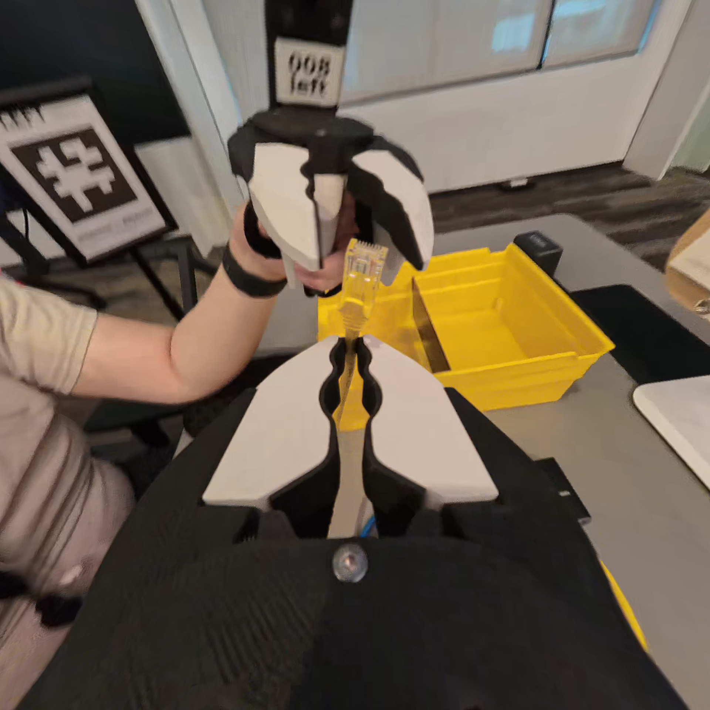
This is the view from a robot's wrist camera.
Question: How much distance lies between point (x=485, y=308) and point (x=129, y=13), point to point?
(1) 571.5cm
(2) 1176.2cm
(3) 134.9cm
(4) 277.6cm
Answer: (3) 134.9cm

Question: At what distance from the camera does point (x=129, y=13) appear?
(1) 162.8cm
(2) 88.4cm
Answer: (2) 88.4cm

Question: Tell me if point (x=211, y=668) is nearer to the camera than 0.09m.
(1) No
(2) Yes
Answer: (2) Yes

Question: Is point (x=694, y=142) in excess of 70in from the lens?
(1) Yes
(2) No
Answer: (1) Yes

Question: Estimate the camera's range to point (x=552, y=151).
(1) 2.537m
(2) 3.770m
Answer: (1) 2.537m

